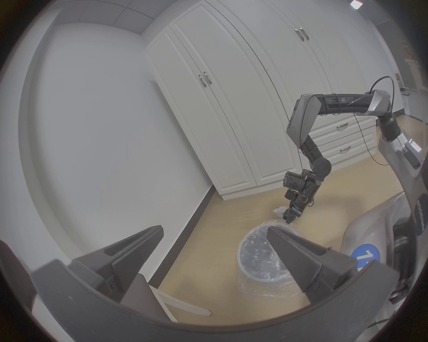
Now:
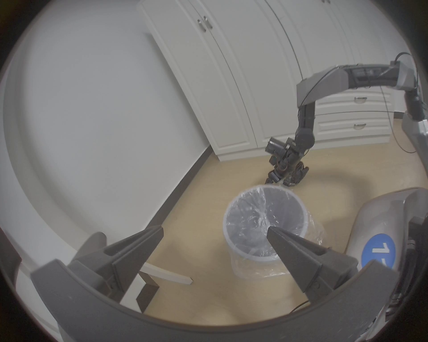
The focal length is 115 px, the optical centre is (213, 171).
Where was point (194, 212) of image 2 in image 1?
[205, 250]
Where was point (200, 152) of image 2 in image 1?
[205, 192]
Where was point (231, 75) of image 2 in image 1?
[229, 126]
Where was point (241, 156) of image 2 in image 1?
[243, 194]
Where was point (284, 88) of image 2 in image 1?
[275, 133]
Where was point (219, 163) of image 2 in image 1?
[223, 202]
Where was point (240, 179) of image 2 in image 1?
[244, 217]
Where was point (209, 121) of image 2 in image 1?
[212, 165]
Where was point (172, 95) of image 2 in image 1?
[178, 142]
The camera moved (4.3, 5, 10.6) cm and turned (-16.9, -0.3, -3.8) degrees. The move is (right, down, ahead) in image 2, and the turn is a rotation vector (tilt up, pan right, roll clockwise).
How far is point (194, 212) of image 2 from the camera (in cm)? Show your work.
In image 1: (205, 250)
Lens distortion: too large to triangulate
Depth by eye ≈ 74.0 cm
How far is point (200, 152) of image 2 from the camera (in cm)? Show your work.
In image 1: (205, 192)
Lens distortion: small
With the camera's turn undone = (205, 192) rotated by (16.9, 0.3, 3.8) degrees = (205, 157)
Parallax in x = 205 - 200 = 5 px, too small to triangulate
Depth by eye ≈ 123.0 cm
